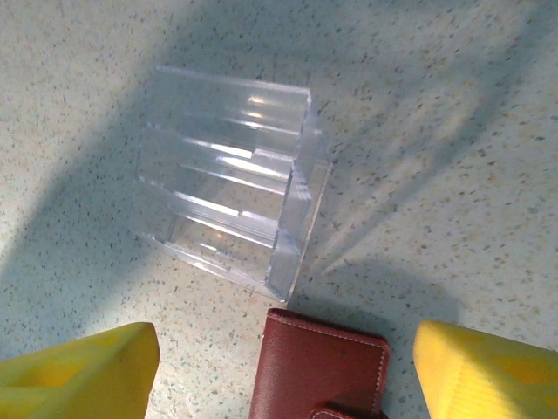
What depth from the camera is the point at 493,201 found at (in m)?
0.187

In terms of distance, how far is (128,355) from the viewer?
77 millimetres

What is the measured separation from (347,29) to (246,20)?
0.259ft

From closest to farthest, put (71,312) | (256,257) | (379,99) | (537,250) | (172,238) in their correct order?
(537,250)
(379,99)
(256,257)
(172,238)
(71,312)

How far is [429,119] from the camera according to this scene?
0.665ft

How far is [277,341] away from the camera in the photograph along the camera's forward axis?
0.203 m

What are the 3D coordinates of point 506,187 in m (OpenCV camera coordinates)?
(0.124, -0.014, 0.185)

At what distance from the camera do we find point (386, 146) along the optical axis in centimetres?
21.0

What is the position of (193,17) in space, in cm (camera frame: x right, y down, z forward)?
(-7.0, -15.8, 27.3)

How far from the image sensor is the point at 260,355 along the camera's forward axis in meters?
0.210

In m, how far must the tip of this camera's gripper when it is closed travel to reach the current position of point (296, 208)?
0.105

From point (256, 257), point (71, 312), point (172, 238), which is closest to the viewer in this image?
point (256, 257)

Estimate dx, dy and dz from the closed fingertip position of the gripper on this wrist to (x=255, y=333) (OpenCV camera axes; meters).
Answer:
(-0.018, 0.046, 0.136)

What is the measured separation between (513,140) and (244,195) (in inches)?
6.51

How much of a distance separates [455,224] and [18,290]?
369 millimetres

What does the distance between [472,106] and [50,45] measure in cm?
37.8

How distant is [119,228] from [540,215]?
0.287 metres

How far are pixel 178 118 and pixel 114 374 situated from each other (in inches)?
9.01

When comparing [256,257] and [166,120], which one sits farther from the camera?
[166,120]

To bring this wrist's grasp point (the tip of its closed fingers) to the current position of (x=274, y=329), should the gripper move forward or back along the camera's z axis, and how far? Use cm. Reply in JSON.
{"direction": "forward", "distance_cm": 11.2}

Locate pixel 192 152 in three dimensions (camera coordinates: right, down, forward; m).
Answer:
(-0.067, -0.046, 0.260)

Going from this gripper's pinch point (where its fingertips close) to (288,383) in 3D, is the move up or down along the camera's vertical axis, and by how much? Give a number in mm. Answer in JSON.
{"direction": "down", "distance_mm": 65}

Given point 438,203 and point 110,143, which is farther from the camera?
point 110,143

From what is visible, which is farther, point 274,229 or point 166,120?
point 166,120

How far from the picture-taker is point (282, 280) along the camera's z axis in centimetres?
20.2

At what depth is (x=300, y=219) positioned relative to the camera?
20.1 cm

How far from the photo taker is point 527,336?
17.6cm
